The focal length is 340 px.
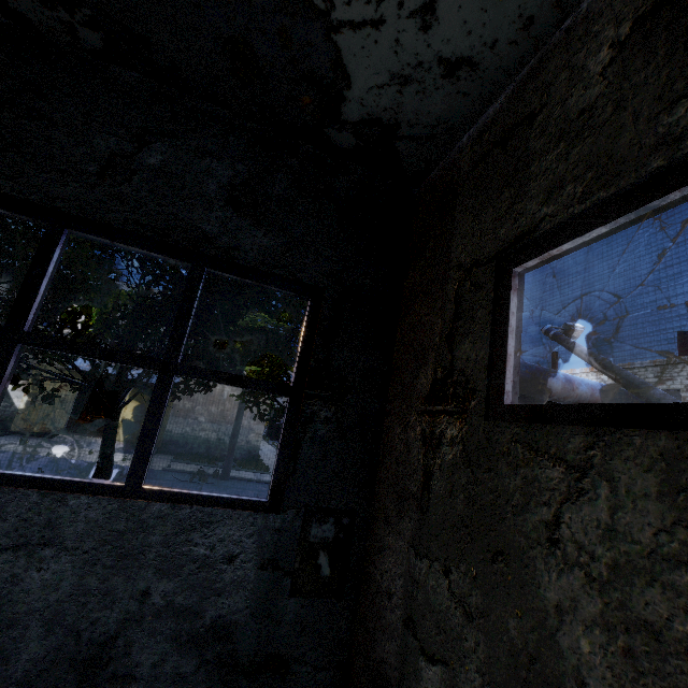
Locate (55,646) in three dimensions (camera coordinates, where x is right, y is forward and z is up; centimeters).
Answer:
(-233, 278, -244)

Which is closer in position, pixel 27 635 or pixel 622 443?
pixel 622 443

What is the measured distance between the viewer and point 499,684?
75.3 inches

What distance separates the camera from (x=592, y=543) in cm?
164

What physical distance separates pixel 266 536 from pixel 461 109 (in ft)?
15.7

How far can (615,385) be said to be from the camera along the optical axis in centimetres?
2438

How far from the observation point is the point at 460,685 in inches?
84.7

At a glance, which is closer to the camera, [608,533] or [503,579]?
[608,533]

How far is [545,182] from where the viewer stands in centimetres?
250

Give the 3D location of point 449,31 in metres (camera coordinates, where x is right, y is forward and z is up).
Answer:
(0.89, 2.90, 2.64)

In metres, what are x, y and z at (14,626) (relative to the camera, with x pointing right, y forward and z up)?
(-2.60, 2.72, -2.23)

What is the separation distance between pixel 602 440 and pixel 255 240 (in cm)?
358

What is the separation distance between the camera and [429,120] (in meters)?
3.74

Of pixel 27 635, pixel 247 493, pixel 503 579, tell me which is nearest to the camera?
pixel 503 579

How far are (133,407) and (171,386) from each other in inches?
914

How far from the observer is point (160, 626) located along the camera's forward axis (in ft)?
9.90

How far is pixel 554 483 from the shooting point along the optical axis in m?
1.89

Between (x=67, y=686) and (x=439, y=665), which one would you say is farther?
(x=67, y=686)

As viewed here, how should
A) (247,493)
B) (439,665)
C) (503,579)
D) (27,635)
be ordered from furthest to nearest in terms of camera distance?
1. (247,493)
2. (27,635)
3. (439,665)
4. (503,579)

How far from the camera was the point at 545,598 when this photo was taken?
1.79m

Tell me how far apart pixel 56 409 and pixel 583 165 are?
27087 millimetres

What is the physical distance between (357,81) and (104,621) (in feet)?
17.9

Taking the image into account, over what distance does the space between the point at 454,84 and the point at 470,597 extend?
4300mm
